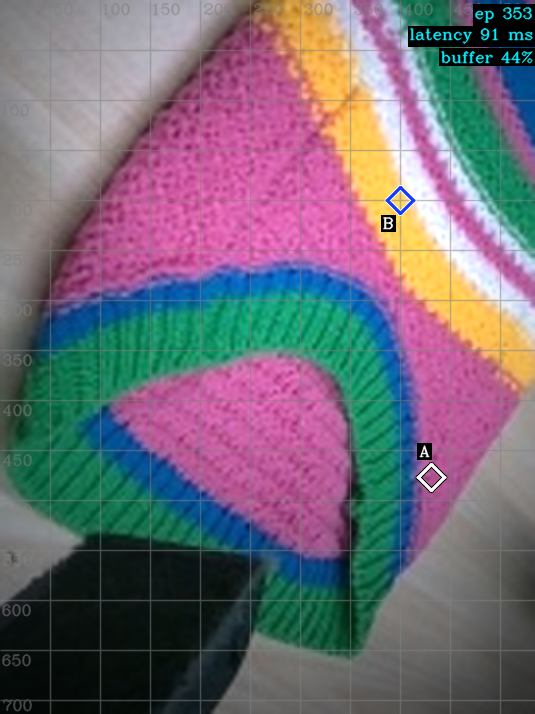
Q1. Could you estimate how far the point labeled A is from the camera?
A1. ~26.1 cm

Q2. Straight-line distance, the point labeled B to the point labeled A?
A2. ~9.1 cm

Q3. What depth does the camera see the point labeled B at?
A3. ~21.0 cm

